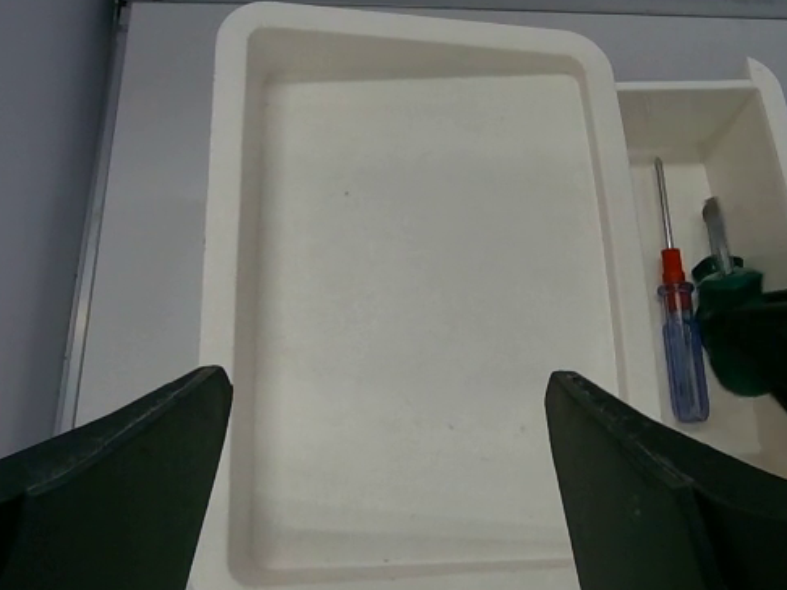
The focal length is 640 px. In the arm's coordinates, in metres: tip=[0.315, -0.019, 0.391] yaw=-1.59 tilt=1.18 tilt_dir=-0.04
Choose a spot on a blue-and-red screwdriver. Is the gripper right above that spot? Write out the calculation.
Blue-and-red screwdriver: pixel (684, 355)
Where the gripper would land: (383, 438)
Error right in the picture: about 0.170 m
Error up in the picture: about 0.053 m
Picture right, in the arm's axes = (cos(yaw), sin(yaw)) = (cos(-1.59), sin(-1.59)) = (-0.019, -1.000)
Picture up, in the arm's axes = (-sin(yaw), cos(yaw)) = (1.000, -0.019)
Move = error right * picture right + error up * picture up = 0.170 * (-0.019, -1.000) + 0.053 * (1.000, -0.019) = (0.050, -0.171) m
New position = tip + move = (0.315, -0.019) + (0.050, -0.171) = (0.365, -0.190) m
Distance to move = sqrt(0.050^2 + (-0.171)^2) = 0.178 m
Lined up (within 0.02 m)? 0.178 >= 0.02, so no
